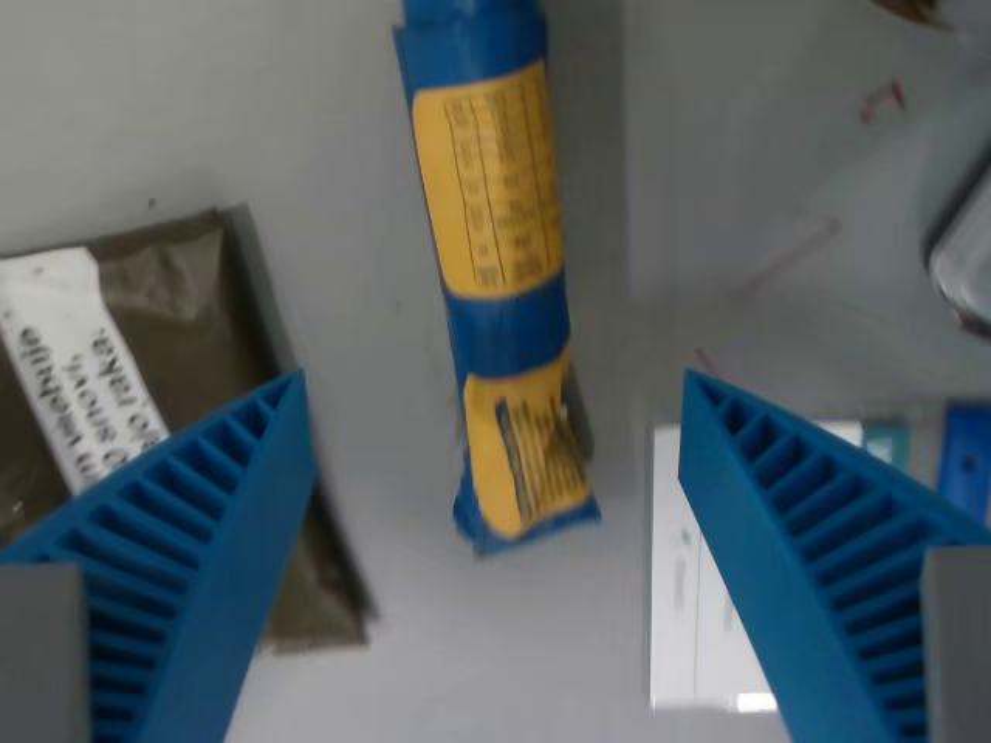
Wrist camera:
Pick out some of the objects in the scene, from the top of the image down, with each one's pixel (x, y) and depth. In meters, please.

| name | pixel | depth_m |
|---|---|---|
| blue yellow wrapped tube | [474, 75] | 0.204 |
| brown object | [178, 294] | 0.255 |
| white box | [702, 655] | 0.308 |

